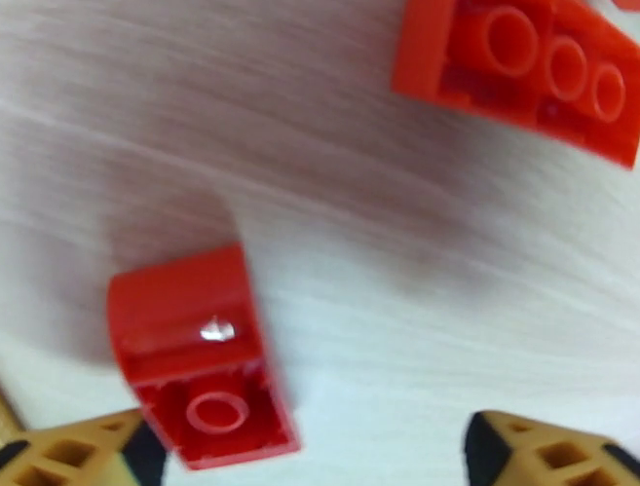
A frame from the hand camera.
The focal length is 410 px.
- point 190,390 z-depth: 84 mm.
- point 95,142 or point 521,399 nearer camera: Point 95,142.
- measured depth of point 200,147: 81 mm.
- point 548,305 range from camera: 123 mm.
